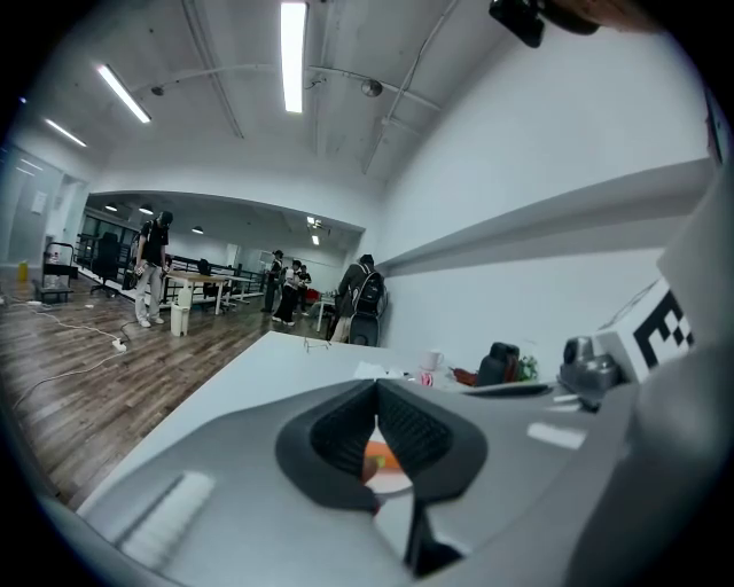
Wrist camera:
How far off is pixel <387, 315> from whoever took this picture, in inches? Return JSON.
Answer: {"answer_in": 76.8}
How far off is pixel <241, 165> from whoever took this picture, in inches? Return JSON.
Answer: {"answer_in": 77.9}
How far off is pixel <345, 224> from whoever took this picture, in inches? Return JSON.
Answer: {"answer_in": 101.9}
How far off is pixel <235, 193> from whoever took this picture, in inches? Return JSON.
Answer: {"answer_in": 78.9}
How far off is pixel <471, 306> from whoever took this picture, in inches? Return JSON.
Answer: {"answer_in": 35.3}
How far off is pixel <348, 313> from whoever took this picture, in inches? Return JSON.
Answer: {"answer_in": 64.0}
